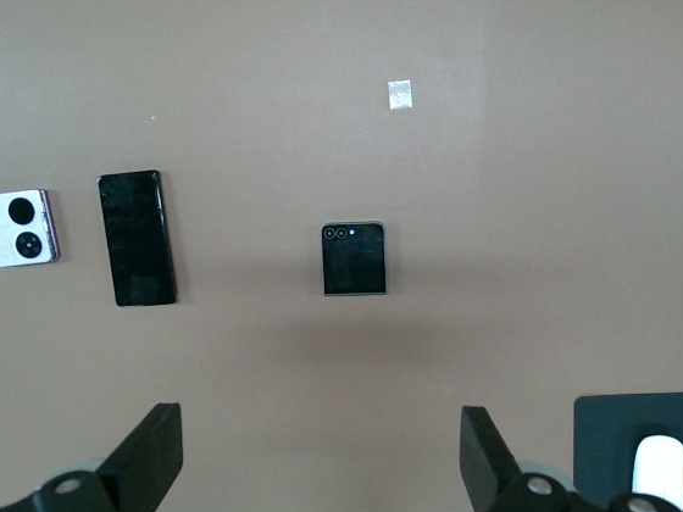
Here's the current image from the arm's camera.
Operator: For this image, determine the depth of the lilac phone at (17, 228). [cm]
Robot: 55.0
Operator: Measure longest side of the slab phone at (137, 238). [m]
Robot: 0.156
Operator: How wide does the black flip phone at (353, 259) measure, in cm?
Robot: 7.1
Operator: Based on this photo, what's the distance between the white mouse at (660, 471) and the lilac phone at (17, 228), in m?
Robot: 0.808
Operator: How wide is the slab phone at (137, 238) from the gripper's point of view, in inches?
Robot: 2.9
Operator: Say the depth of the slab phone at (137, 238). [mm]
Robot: 551
